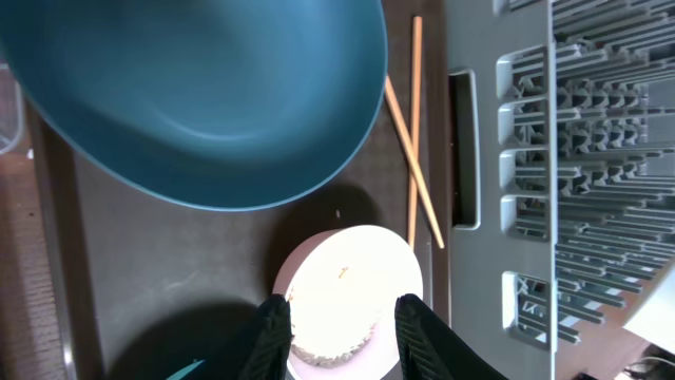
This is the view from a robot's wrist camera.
From the camera's view, the hand is located, with respect to the light blue bowl located at (x=212, y=95), on the right.
Which way the white bowl located at (x=369, y=246) moves to reach the black tray located at (x=165, y=267), left or right in the image: left.
Toward the white bowl located at (x=369, y=246), the light blue bowl located at (x=212, y=95) must move in the image in this vertical direction: down.
